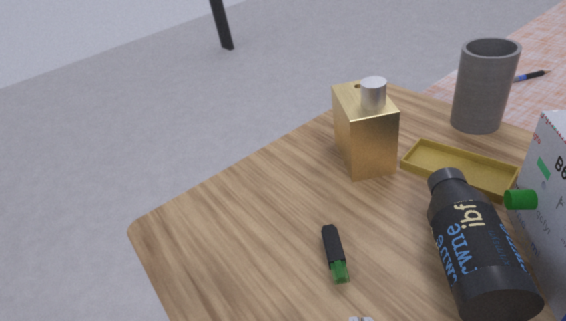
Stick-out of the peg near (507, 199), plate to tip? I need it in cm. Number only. 1.6
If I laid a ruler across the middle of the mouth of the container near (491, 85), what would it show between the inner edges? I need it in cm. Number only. 4.4
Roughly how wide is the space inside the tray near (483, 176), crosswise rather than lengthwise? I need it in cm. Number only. 4.2
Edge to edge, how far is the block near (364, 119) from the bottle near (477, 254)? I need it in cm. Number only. 4.3
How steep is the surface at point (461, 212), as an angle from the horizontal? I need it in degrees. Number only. 19
